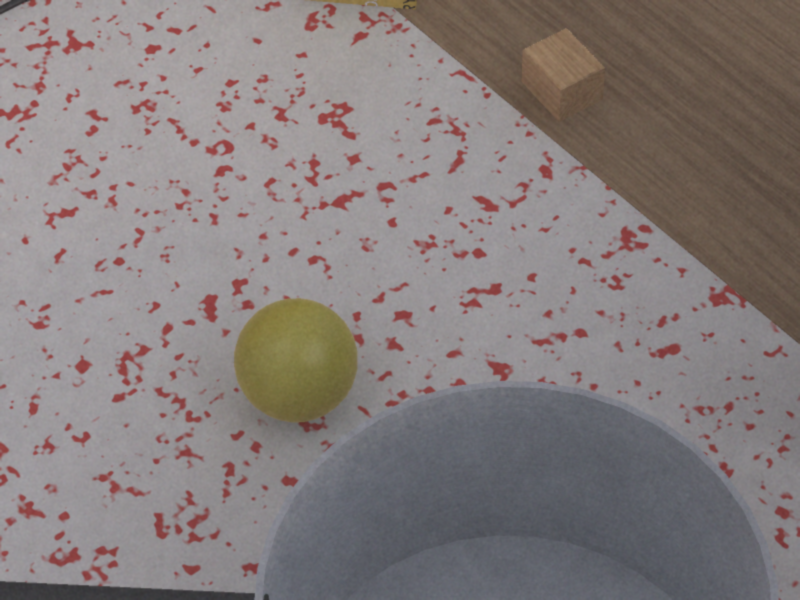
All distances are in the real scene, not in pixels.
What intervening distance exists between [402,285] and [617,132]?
0.475 ft

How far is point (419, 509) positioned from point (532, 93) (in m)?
0.282

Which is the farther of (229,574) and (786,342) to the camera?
(786,342)

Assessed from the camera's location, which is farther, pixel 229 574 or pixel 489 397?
pixel 229 574

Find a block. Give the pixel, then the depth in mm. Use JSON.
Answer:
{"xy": [563, 74], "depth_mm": 1160}

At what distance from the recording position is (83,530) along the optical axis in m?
1.035

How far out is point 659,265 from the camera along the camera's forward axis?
111.9 cm

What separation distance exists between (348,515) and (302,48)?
13.20 inches

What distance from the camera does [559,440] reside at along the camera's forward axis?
0.962 metres

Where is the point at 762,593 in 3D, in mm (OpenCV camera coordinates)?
(140, 114, 894)

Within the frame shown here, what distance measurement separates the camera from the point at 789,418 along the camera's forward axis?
1.063 metres

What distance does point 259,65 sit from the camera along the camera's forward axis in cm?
120.4

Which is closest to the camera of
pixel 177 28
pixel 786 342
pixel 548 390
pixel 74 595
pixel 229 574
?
pixel 74 595

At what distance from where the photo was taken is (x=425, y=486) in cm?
98.2

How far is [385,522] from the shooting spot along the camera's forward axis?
3.240 ft

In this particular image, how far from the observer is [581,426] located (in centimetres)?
95.1

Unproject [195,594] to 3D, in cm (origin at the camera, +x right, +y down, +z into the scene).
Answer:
(-7.8, 11.2, 88.0)

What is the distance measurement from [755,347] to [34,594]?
387 mm
